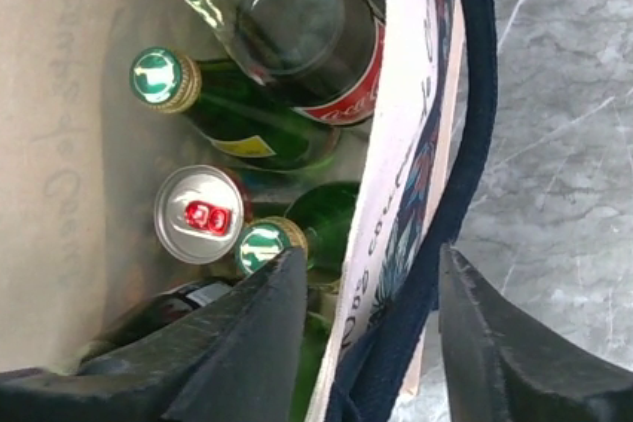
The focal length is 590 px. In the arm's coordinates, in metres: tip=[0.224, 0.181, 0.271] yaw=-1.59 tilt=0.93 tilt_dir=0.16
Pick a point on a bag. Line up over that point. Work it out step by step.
Bag: at (30, 106)
Where the gripper would land: (476, 231)
Gap right in the image ≈ -0.173 m
Gap up in the image ≈ 0.061 m
Image right, in the arm's axes = (cos(yaw), sin(yaw)) = (cos(-1.59), sin(-1.59)) = (-0.019, -1.000)
Image up, in the arm's axes = (-sin(yaw), cos(yaw)) = (1.000, -0.019)
Move = gap right · image right + gap up · image up = -0.173 · (-0.019, -1.000) + 0.061 · (1.000, -0.019) = (0.064, 0.172) m
Target = tip + move = (0.224, 0.181) + (0.064, 0.172) = (0.288, 0.353) m
Length of the move = √(0.064² + 0.172²) = 0.184 m
Lined up to begin with (within 0.02 m)? 0.184 ≥ 0.02, so no
